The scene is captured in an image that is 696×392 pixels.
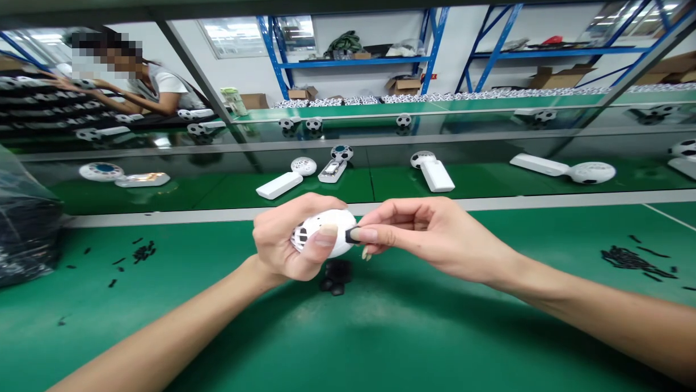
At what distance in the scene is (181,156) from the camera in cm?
121.5

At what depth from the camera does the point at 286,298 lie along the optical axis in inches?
9.50

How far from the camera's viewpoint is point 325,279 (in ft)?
0.838

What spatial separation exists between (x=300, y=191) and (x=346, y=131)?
1.793 feet

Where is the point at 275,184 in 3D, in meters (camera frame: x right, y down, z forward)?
(-0.166, -0.034, 0.410)

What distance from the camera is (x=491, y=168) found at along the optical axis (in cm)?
45.2

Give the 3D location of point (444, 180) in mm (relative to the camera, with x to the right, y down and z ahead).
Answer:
(217, -47, 391)

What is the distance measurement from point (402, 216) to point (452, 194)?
0.968 feet

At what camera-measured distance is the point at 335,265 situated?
271mm

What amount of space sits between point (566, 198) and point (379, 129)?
2.263ft

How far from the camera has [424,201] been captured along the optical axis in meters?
0.149

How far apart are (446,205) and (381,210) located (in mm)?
53

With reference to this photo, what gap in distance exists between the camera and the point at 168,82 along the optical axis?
95.2 centimetres

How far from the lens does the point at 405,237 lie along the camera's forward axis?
0.139m

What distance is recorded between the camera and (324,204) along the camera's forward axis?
0.476 ft

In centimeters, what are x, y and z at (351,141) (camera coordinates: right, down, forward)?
(1.6, -33.4, 81.0)
